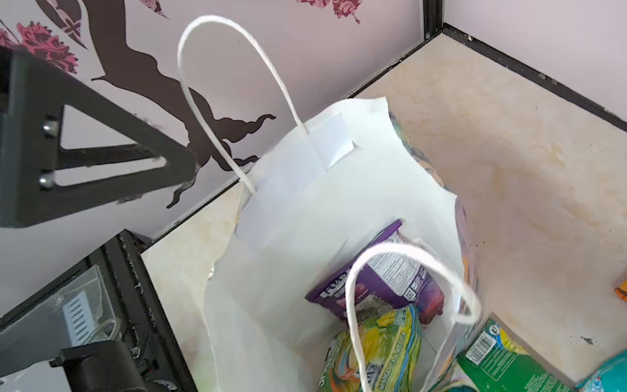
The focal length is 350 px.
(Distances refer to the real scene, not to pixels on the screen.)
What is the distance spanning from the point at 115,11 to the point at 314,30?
299 millimetres

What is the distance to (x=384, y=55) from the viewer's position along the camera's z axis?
77.0 centimetres

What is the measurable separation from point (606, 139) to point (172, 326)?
707 millimetres

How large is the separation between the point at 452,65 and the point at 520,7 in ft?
0.460

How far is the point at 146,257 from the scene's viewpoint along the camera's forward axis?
630mm

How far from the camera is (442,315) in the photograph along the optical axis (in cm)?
41.5

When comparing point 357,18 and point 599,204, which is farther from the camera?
point 357,18

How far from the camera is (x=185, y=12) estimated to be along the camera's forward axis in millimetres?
548

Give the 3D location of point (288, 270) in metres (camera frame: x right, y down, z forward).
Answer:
(-0.022, 0.069, 0.347)

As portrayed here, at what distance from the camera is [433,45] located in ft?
2.345

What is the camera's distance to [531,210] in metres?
0.463

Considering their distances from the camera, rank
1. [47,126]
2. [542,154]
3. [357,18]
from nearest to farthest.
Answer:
[47,126] → [542,154] → [357,18]

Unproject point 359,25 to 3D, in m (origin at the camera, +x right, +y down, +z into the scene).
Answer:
(0.095, -0.307, 0.700)

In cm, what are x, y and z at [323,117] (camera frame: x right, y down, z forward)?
(1.0, -6.0, 30.0)

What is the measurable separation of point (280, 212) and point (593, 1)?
55.1 cm

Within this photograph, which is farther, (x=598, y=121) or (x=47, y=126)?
(x=598, y=121)

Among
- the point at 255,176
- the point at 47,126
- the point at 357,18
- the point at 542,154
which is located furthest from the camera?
the point at 357,18

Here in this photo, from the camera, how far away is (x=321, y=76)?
2.358 ft

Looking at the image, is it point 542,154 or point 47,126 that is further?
point 542,154

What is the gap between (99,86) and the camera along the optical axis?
547mm

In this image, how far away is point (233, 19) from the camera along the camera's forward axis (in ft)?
1.916

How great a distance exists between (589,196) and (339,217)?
37.6 cm

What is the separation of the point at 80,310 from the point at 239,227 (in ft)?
1.521
